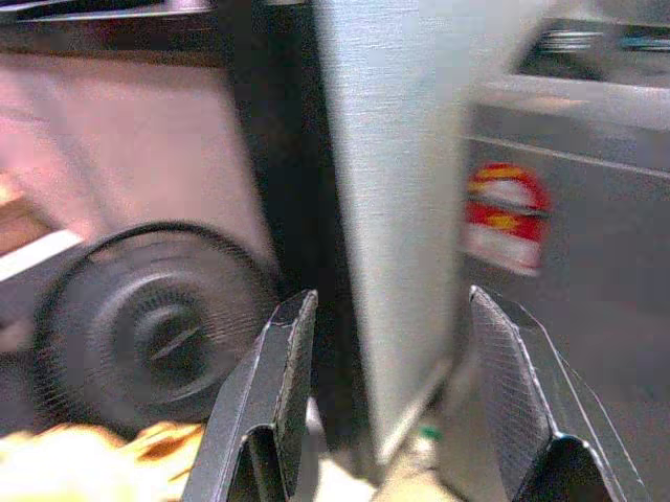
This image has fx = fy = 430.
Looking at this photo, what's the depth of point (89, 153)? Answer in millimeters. roughly 962 mm
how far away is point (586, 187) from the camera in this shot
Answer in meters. roughly 0.355 m
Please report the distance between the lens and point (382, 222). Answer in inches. roughly 22.0 in
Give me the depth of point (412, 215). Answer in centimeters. roughly 62.0 cm
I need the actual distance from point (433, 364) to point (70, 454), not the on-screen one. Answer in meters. roughly 0.664 m
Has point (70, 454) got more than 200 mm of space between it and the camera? yes
